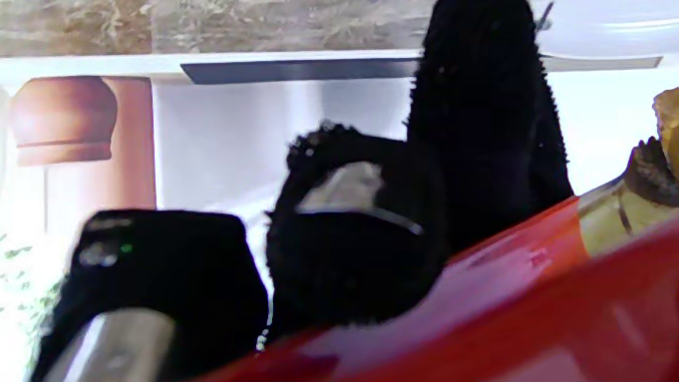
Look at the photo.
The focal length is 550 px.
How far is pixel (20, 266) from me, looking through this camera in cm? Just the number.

50.3

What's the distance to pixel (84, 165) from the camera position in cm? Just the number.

50.4

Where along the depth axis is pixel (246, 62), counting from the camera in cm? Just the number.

45.8

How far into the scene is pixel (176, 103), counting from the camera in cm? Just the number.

52.2

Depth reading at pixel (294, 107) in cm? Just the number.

53.5

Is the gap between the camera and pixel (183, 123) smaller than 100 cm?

yes

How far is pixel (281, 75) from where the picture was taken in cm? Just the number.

49.2

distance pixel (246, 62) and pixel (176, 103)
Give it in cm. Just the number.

9.7

